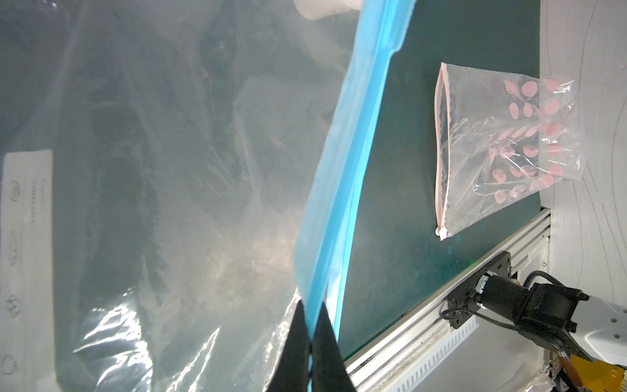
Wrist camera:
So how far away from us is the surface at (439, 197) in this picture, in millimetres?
355 millimetres
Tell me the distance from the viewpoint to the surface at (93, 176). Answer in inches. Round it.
7 inches
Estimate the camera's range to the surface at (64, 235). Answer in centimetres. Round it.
17 centimetres
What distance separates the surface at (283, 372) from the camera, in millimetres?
61 millimetres
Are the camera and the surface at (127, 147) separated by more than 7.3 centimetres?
yes
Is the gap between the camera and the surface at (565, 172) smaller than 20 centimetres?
no
